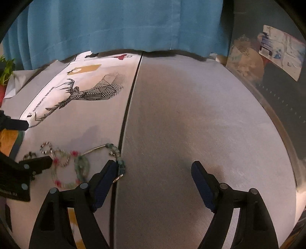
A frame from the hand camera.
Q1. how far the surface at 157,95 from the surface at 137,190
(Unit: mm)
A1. 161

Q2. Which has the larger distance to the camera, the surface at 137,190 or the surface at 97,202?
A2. surface at 137,190

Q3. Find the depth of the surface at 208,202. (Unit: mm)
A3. 67

